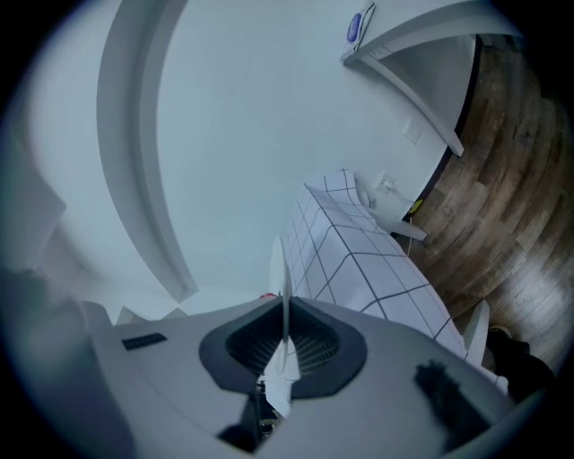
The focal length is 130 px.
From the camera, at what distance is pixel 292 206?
1.838 feet

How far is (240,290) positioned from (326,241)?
3.370 ft

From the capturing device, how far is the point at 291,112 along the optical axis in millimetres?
344

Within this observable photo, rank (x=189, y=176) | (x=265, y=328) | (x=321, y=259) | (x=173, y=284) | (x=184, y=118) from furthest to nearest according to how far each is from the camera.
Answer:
1. (x=173, y=284)
2. (x=189, y=176)
3. (x=184, y=118)
4. (x=321, y=259)
5. (x=265, y=328)

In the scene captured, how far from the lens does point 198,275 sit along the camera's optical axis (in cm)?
85.1

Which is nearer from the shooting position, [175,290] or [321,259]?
[321,259]

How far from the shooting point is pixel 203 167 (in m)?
0.422

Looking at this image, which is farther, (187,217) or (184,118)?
(187,217)

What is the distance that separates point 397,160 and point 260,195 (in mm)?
600

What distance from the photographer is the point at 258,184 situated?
48.8 centimetres

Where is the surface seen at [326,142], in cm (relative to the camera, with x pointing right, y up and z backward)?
(12.8, 29.3, -41.1)

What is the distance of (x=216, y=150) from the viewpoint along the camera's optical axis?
0.392 m

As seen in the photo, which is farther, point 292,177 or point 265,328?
point 292,177

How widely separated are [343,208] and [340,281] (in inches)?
8.18

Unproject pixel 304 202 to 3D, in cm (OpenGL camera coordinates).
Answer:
(4.9, 8.1, -41.0)

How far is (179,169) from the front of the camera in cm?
41.0

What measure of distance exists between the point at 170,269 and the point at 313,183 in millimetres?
1072

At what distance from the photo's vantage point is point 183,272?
82.8 centimetres

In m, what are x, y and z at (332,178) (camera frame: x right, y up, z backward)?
(0.154, 0.175, -0.449)

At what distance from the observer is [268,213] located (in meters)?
0.576

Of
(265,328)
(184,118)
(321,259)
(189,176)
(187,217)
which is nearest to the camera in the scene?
(265,328)

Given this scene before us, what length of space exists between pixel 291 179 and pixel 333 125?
9.42 inches

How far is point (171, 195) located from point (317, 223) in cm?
60.9
